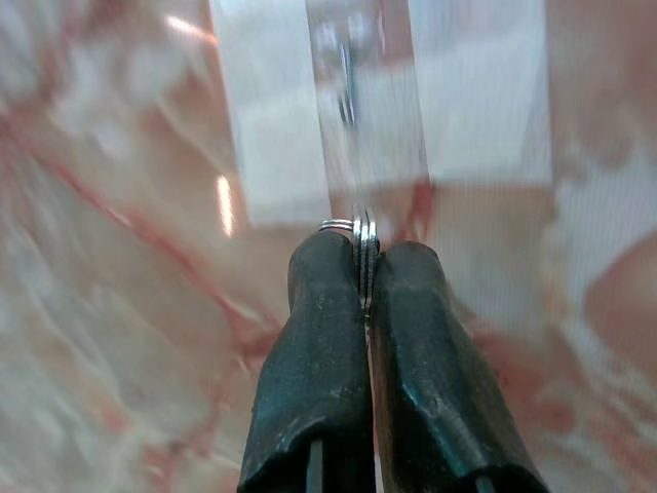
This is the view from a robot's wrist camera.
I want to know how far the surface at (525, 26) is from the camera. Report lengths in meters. 0.111 meters
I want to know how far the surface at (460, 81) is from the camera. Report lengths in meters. 0.121 meters
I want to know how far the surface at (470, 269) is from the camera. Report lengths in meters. 0.136 meters
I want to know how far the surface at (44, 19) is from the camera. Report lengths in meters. 0.168 meters
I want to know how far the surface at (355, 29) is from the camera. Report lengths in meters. 0.126 meters
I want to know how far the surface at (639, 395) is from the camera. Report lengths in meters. 0.129 meters
